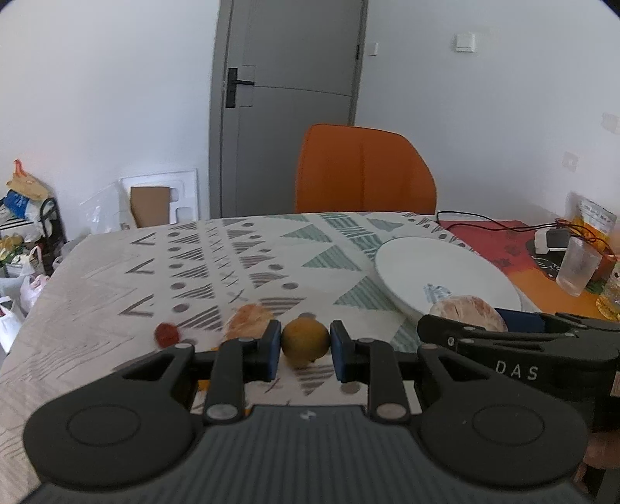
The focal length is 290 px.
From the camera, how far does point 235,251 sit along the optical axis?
0.397 metres

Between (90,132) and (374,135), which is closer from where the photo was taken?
(374,135)

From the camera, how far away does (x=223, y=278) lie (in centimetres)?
33.8

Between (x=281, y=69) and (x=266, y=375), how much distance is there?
5.535 feet

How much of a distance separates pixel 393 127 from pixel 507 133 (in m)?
0.683

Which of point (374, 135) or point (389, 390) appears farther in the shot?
point (374, 135)

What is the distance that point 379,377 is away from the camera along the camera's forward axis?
7.7 cm

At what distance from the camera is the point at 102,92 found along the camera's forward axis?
3.455 feet

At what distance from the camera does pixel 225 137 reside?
4.801 ft

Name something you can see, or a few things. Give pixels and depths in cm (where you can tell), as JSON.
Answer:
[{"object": "clear glass", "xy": [577, 268]}, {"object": "charger", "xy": [550, 239], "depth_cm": 50.9}, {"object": "plate", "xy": [407, 256], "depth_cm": 38.9}, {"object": "small red fruit", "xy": [167, 334], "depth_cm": 23.6}, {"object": "red-orange mat", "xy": [504, 248], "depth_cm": 53.6}, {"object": "orange chair", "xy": [364, 171], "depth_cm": 83.2}]

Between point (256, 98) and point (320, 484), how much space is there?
66.12 inches

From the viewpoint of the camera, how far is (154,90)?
1.178 metres

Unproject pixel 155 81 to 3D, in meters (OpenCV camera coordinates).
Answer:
(-0.806, -0.948, 1.155)

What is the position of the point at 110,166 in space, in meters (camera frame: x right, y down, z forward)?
(-1.111, -0.524, 1.281)

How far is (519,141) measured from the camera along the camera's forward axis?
0.713m

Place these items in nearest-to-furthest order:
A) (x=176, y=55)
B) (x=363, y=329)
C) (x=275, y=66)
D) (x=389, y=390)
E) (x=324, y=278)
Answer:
(x=389, y=390)
(x=363, y=329)
(x=324, y=278)
(x=176, y=55)
(x=275, y=66)

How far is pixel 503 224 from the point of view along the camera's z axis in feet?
2.204

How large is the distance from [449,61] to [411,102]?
31.0 centimetres
